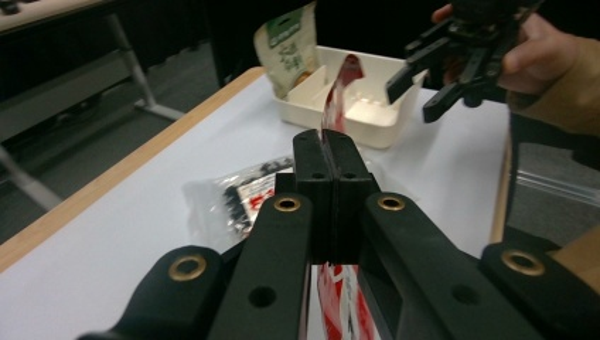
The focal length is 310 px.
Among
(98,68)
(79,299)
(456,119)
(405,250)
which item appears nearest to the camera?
(405,250)

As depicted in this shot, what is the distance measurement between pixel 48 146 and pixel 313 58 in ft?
5.998

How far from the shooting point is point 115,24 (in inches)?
59.11

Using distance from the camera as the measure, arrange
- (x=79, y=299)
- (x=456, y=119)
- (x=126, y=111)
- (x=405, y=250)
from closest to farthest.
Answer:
(x=405, y=250)
(x=79, y=299)
(x=456, y=119)
(x=126, y=111)

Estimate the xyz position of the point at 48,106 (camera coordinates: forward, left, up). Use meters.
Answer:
(1.460, 1.200, 0.300)

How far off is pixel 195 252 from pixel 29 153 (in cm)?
216.7

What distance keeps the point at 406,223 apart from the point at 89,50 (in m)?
2.309

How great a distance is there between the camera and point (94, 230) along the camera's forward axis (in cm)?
41.0

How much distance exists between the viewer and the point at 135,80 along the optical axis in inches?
67.42

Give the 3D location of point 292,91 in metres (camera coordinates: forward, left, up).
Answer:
(0.527, 0.011, 0.134)

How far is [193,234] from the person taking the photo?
38.9cm

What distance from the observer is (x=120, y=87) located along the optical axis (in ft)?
7.118

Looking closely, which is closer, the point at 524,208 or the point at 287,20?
the point at 287,20

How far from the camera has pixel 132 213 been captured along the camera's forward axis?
16.84 inches

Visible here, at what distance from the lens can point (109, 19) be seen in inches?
57.95

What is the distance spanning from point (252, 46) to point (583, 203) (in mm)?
1543

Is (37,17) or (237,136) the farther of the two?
(37,17)

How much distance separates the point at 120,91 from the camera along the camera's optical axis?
213.9cm

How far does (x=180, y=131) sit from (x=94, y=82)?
53.41 inches

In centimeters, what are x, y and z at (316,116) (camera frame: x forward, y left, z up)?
(50.4, -2.9, 8.6)

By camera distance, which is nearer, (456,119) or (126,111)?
(456,119)

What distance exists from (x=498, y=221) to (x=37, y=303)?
0.549 metres

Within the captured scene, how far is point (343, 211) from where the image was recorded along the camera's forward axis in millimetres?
87
